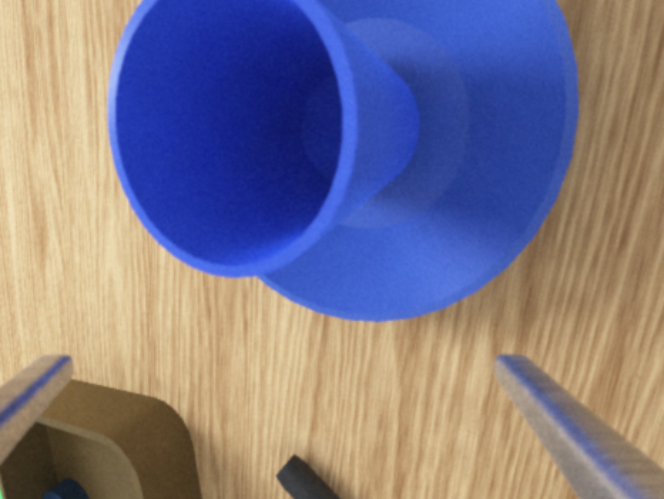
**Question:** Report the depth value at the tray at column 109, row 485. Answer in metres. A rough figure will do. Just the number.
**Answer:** 0.31

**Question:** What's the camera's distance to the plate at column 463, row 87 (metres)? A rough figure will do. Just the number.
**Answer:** 0.16

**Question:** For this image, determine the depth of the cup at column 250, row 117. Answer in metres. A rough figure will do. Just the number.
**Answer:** 0.16

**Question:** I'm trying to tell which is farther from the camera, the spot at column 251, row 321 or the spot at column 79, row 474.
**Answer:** spot at column 79, row 474

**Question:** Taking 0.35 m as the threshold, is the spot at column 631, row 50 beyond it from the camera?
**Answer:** no

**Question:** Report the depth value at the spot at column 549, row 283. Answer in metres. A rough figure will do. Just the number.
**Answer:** 0.17

